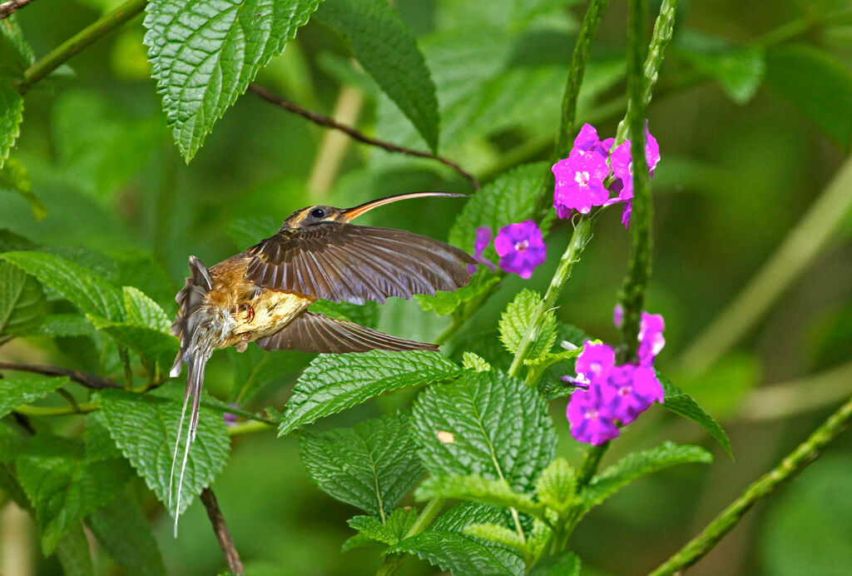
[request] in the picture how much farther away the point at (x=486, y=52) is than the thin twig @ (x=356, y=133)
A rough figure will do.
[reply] about 12 centimetres
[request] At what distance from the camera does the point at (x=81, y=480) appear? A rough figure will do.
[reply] about 35 centimetres
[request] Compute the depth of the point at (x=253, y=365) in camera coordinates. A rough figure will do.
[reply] about 40 centimetres
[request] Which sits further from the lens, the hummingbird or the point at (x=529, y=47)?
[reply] the point at (x=529, y=47)
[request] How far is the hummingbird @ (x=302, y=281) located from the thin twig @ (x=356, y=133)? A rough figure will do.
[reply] about 9 centimetres
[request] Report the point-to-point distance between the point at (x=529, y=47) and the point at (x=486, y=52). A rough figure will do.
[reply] about 2 centimetres
